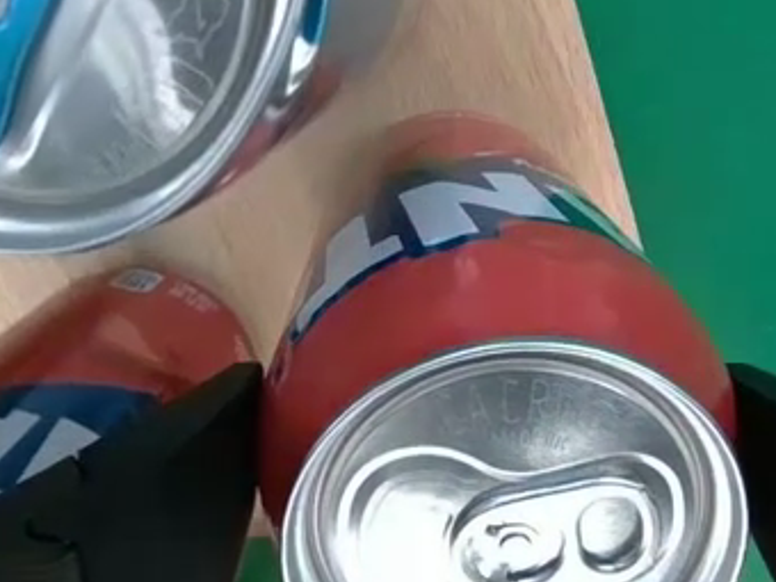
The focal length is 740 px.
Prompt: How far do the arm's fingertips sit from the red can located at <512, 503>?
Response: 26 mm

